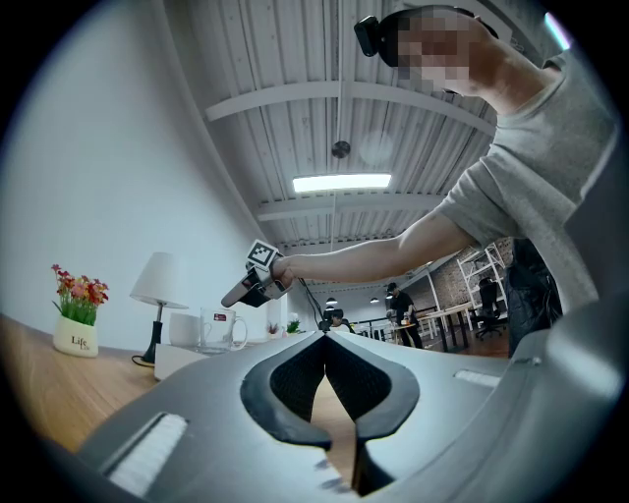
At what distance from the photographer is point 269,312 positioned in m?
2.375

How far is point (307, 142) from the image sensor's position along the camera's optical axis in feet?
4.859

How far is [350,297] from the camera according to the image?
356.2 cm

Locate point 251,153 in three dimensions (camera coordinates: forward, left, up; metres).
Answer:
(1.494, 0.761, 1.178)

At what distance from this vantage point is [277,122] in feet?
4.079

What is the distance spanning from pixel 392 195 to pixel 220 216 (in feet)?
8.273

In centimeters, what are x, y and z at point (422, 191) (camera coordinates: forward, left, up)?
(220.7, -191.3, 110.2)

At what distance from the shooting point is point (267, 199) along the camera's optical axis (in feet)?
6.932

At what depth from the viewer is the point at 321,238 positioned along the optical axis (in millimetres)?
3045

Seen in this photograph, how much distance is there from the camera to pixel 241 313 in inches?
64.90

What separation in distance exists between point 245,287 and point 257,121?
5.731 feet

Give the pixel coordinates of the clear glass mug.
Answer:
(218, 330)

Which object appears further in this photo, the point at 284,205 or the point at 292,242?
the point at 292,242

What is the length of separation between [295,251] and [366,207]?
1.671 meters

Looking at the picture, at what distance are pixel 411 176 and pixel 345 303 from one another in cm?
300.1

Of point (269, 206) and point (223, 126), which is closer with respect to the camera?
point (223, 126)

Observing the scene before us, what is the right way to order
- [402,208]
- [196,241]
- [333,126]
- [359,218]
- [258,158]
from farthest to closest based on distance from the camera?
[359,218], [402,208], [258,158], [333,126], [196,241]

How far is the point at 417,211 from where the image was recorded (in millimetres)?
2567
